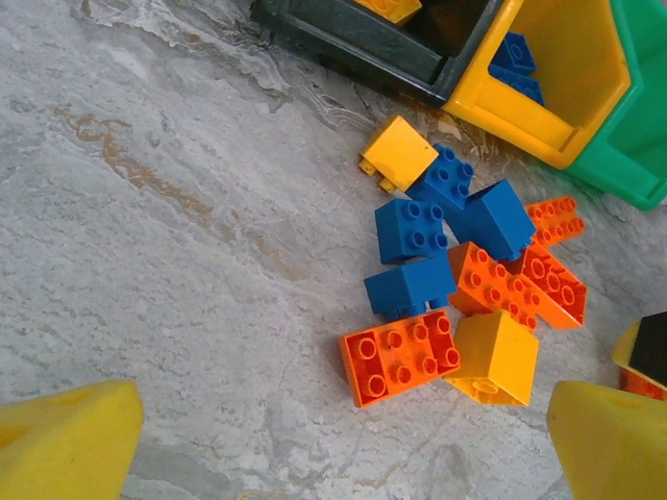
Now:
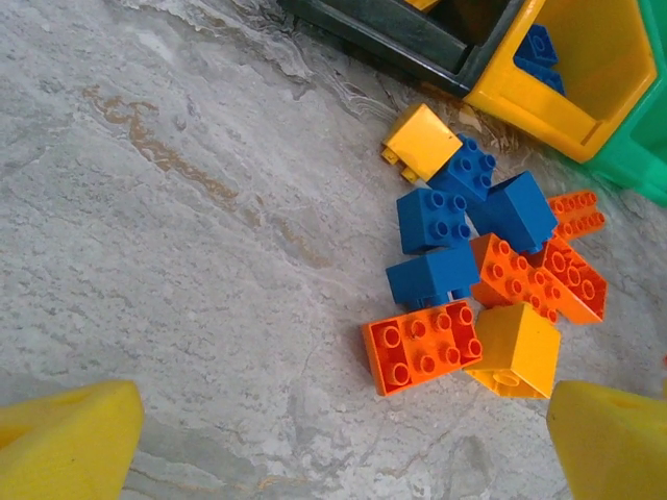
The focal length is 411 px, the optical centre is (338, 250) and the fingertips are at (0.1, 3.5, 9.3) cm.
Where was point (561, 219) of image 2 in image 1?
[540, 225]
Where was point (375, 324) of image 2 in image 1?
[351, 336]
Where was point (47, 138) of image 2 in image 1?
[17, 157]
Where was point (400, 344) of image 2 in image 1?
[376, 355]
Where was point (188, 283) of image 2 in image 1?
[162, 300]
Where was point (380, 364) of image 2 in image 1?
[356, 375]
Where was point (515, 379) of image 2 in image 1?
[493, 387]
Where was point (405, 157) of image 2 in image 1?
[382, 168]
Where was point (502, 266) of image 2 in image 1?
[480, 274]
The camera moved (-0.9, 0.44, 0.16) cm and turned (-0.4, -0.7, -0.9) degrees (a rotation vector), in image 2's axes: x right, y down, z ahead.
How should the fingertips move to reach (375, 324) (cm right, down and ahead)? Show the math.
Match in image 1: (351, 336)
Lens distortion: small
Without the rotation = (351, 336) rotated by (0.4, 0.7, 0.9) degrees = (355, 333)
Disparity in x = 355 - 375 = -20 px
Pixels from centre = 355 - 338 = 17 px
Depth = (focal length * move right - pixels from centre * move ahead) / disparity = (411 * (-0.9) - 17 * 0.16) / (-20) = (-369.9 - 2.72) / (-20) = -372.62 / (-20) = 18.6 cm
Right of the camera = (x - centre x) * depth / focal length = (375 - 338) * 18.6 / 411 = 1.7 cm
Down from the camera = (y - centre y) * depth / focal length = (324 - 250) * 18.6 / 411 = 3.3 cm
From the fingertips = (right, down, depth) - fingertips = (1.7, 3.3, 18.6) - (0.1, 3.5, 9.3) = (1.6, -0.2, 9.3) cm
Between the fingers? no
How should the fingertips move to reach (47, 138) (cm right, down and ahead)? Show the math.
Match in image 1: (17, 157)
Lens distortion: small
Without the rotation = (17, 157) rotated by (0.4, 0.7, 0.9) degrees = (26, 150)
Disparity in x = 26 - 47 = -21 px
Pixels from centre = 26 - 338 = -312 px
Depth = (focal length * move right - pixels from centre * move ahead) / disparity = (411 * (-0.9) - (-312) * 0.16) / (-21) = (-369.9 - (-49.92)) / (-21) = -319.98 / (-21) = 15.2 cm
Right of the camera = (x - centre x) * depth / focal length = (47 - 338) * 15.2 / 411 = -10.8 cm
Down from the camera = (y - centre y) * depth / focal length = (138 - 250) * 15.2 / 411 = -4.1 cm
From the fingertips = (right, down, depth) - fingertips = (-10.8, -4.1, 15.2) - (0.1, 3.5, 9.3) = (-10.9, -7.6, 5.9) cm
Between the fingers? no
